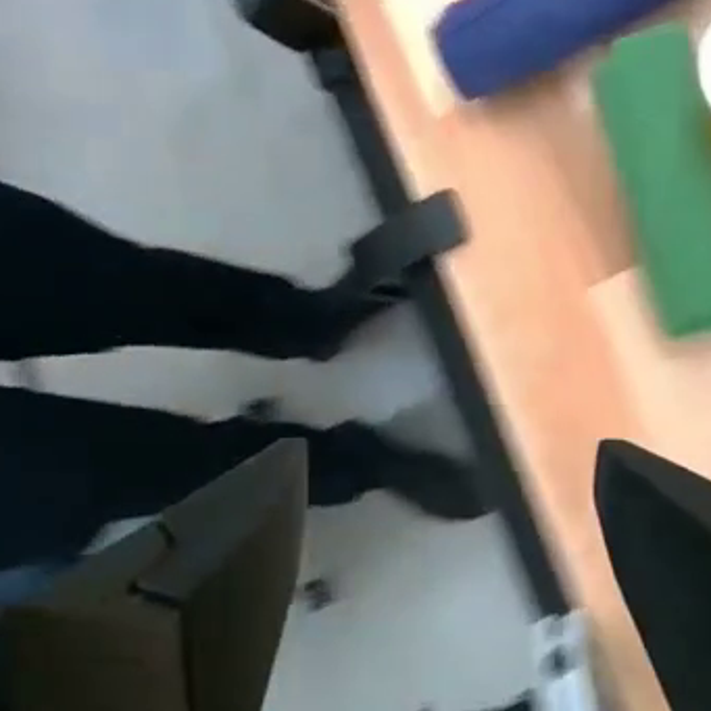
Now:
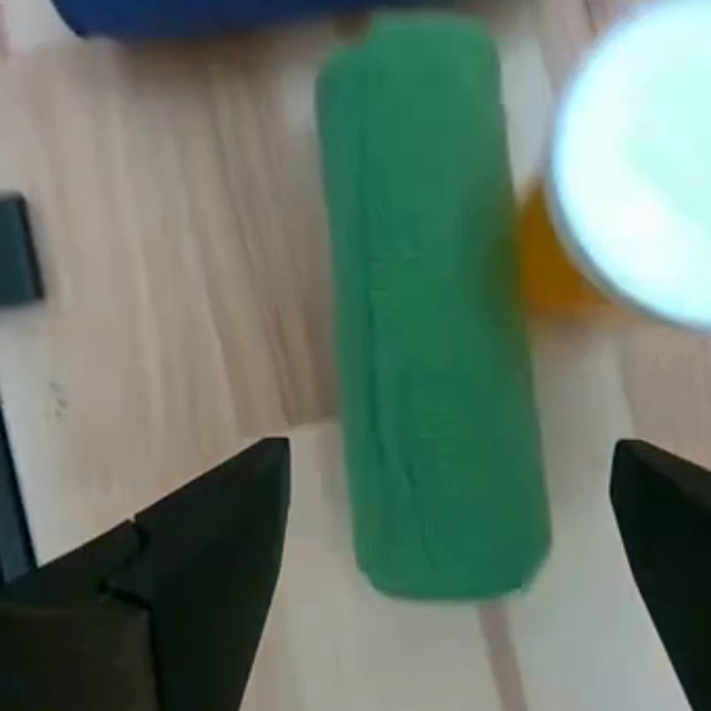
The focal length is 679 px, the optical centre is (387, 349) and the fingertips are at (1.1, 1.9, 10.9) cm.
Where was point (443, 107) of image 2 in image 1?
[656, 75]
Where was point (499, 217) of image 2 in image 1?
[701, 121]
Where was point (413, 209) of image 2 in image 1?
[651, 129]
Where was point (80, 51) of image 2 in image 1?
[465, 109]
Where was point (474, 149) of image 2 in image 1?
[680, 89]
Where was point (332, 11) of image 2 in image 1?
[592, 43]
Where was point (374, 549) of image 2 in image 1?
[669, 311]
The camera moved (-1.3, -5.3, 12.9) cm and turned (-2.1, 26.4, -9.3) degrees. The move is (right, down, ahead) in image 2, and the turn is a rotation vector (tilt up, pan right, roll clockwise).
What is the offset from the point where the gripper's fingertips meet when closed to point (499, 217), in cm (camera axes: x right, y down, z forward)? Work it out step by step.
Match in image 1: (701, 121)
Lens distortion: small
Corrected for the turn = (701, 121) rotated by (2.1, -26.4, 9.3) degrees = (402, 143)
Shift in x = 402 - 499 = -97 px
Pixels from centre = 402 - 387 = 15 px
Depth = (focal length * move right - pixels from centre * move ahead) / shift = (679 * (-1.3) - 15 * 12.9) / (-97) = (-882.7 - 193.5) / (-97) = -1076.2 / (-97) = 11.1 cm
Right of the camera = (x - centre x) * depth / focal length = (499 - 387) * 11.1 / 679 = 1.8 cm
Down from the camera = (y - centre y) * depth / focal length = (217 - 349) * 11.1 / 679 = -2.2 cm
From the fingertips = (right, down, depth) - fingertips = (1.8, -2.2, 11.1) - (1.1, 1.9, 10.9) = (0.7, -4.1, 0.2) cm
Would closing now pinch that exact spot? no
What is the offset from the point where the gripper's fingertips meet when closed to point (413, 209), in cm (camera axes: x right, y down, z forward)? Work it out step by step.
Match in image 1: (651, 129)
Lens distortion: small
Corrected for the turn = (651, 129) rotated by (2.1, -26.4, 9.3) degrees = (360, 137)
Shift in y = 137 - 209 = -72 px
Pixels from centre = 137 - 349 = -212 px
Depth = (focal length * move down - pixels from centre * move ahead) / shift = (679 * (-5.3) - (-212) * 12.9) / (-72) = (-3598.7 - (-2734.8)) / (-72) = -863.9 / (-72) = 12.0 cm
Right of the camera = (x - centre x) * depth / focal length = (413 - 387) * 12.0 / 679 = 0.5 cm
Down from the camera = (y - centre y) * depth / focal length = (209 - 349) * 12.0 / 679 = -2.5 cm
From the fingertips = (right, down, depth) - fingertips = (0.5, -2.5, 12.0) - (1.1, 1.9, 10.9) = (-0.6, -4.4, 1.1) cm
Would closing now pinch that exact spot? no
